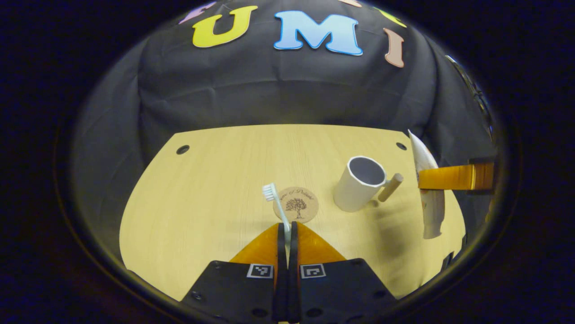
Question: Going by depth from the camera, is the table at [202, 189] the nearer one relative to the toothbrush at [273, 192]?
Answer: No.

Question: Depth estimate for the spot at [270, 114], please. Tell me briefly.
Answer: 0.719 m, roughly.

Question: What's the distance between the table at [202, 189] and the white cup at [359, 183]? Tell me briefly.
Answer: Somewhere around 0.371 m.

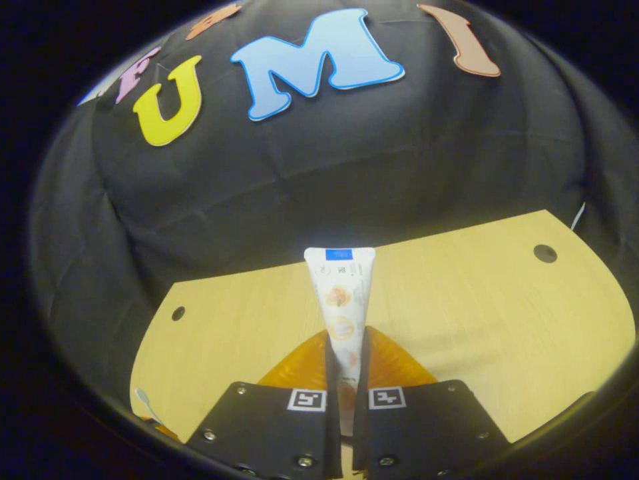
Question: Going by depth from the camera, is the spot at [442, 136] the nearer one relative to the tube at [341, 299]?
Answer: No.

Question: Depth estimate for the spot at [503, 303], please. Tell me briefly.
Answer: 0.210 m, roughly.

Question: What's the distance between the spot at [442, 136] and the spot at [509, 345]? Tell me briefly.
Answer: Somewhere around 0.410 m.

